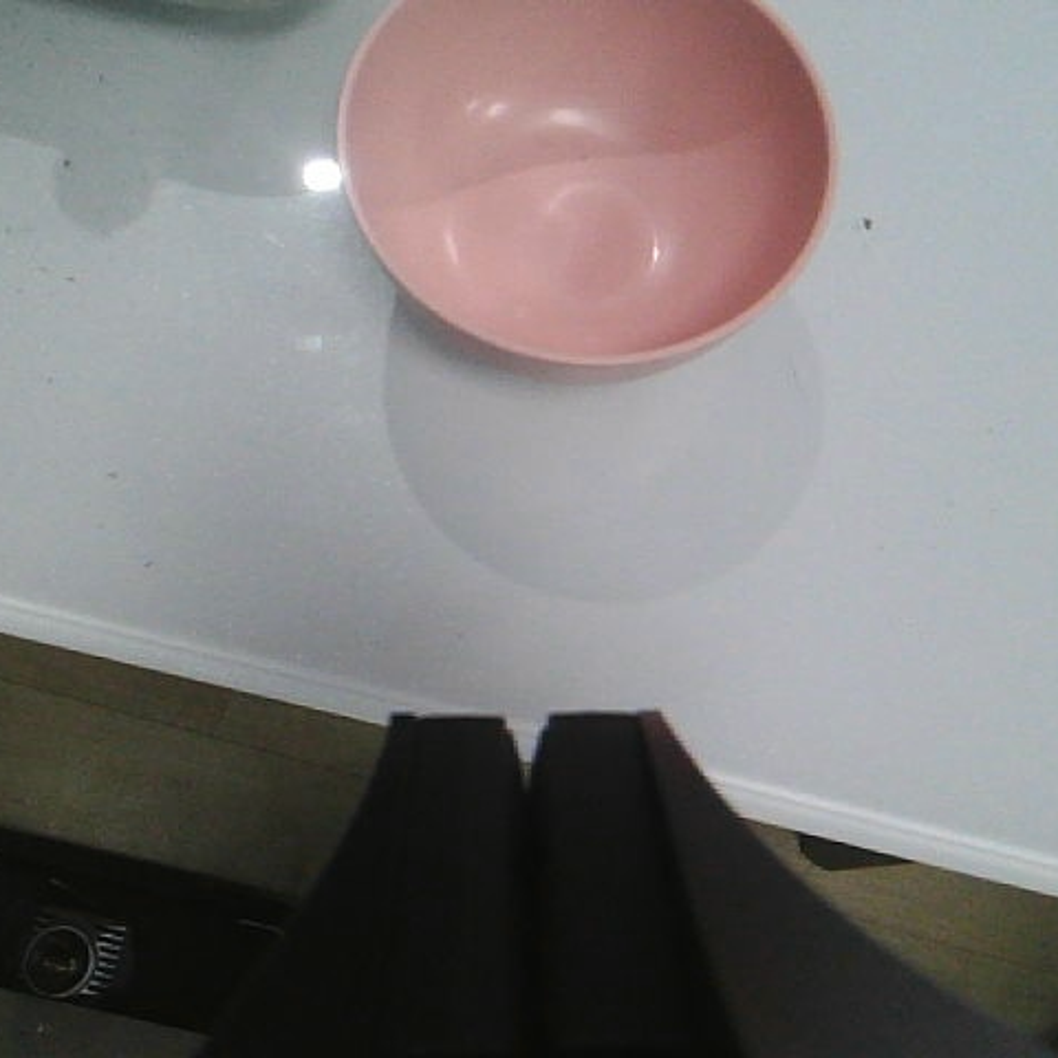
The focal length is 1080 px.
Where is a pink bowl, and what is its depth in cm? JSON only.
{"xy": [594, 177], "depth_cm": 34.4}
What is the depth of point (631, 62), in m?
0.329
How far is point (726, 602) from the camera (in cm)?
31.9
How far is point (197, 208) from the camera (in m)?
0.346
